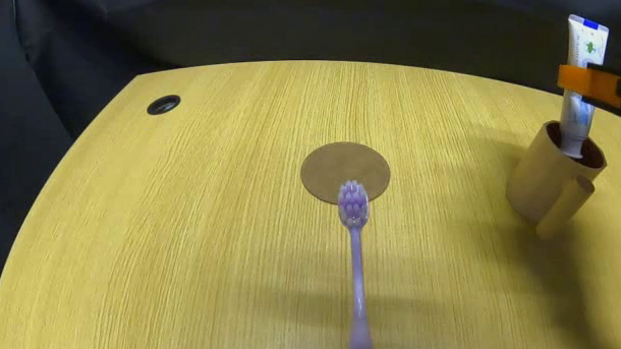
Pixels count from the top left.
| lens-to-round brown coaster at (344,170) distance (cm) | 34.5 |
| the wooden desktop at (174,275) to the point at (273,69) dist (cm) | 42.1 |
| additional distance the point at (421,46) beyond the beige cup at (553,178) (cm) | 27.6 |
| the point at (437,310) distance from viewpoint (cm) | 22.1 |
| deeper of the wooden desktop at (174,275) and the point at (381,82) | point at (381,82) |
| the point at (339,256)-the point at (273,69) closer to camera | point at (339,256) |
